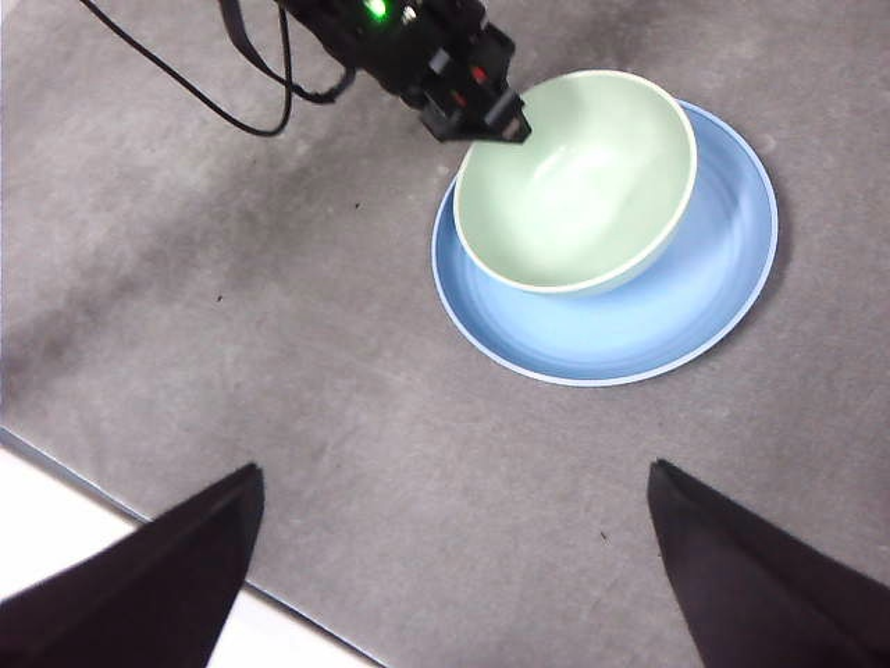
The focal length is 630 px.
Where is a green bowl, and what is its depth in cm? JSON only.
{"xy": [573, 209], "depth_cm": 39.8}
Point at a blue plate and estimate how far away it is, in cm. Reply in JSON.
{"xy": [634, 333], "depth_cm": 36.4}
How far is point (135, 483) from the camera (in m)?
0.420
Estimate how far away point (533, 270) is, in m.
0.381
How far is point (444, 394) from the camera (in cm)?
38.7
